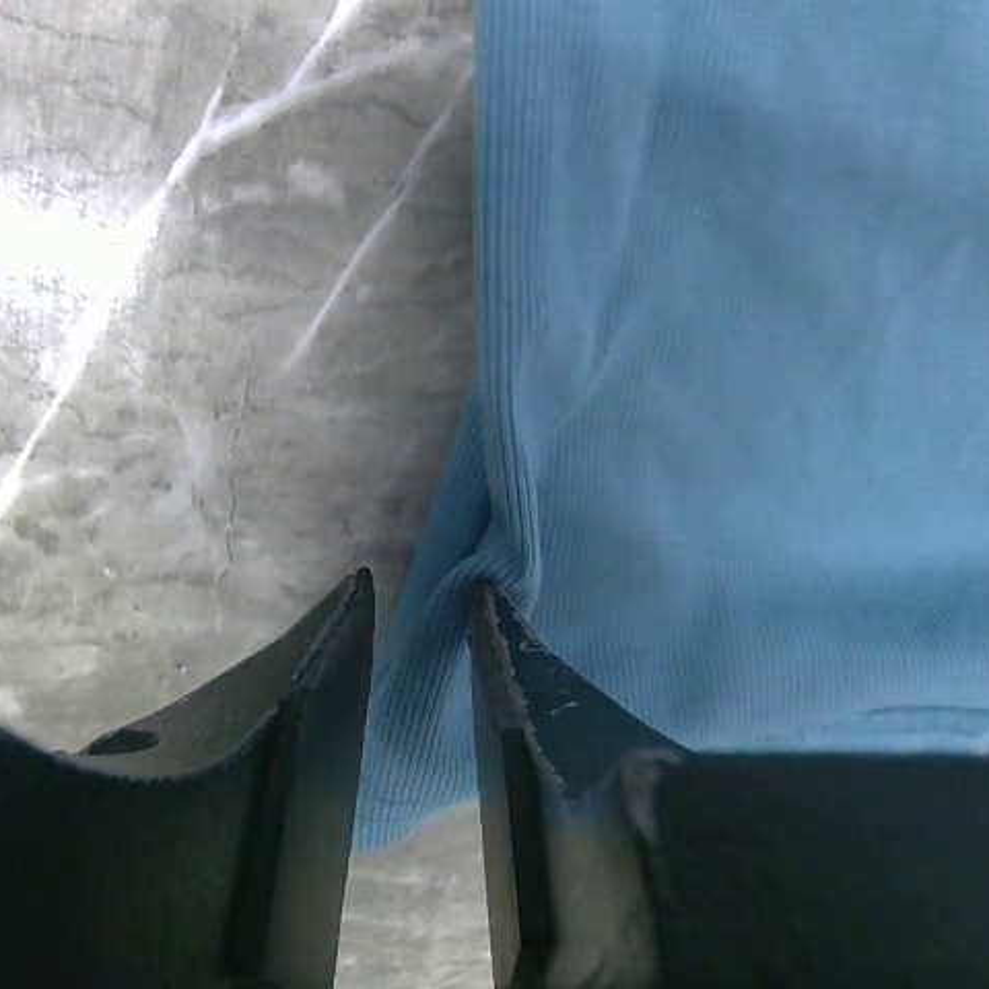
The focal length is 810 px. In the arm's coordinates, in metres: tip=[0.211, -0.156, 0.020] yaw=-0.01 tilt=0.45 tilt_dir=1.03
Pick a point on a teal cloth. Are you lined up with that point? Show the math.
Teal cloth: at (781, 472)
Spot straight below the gripper: (409, 563)
Error right in the picture ≈ 0.082 m
Error up in the picture ≈ 0.011 m
Picture right, in the arm's axes = (cos(yaw), sin(yaw)) = (cos(-0.01), sin(-0.01)) = (1.000, -0.010)
Picture up, in the arm's axes = (-sin(yaw), cos(yaw)) = (0.010, 1.000)
Move = error right × picture right + error up × picture up = 0.082 × (1.000, -0.010) + 0.011 × (0.010, 1.000) = (0.082, 0.010) m
Target = tip + move = (0.211, -0.156) + (0.082, 0.010) = (0.293, -0.146) m
Length of the move = √(0.082² + 0.010²) = 0.083 m
Lined up (within 0.02 m)? 0.083 ≥ 0.02, so no
